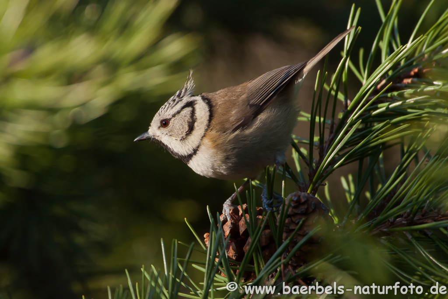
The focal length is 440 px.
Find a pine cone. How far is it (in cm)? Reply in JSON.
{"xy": [243, 237], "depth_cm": 20.3}
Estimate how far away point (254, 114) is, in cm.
29.9
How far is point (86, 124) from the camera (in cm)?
25.5
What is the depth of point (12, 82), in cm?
23.3
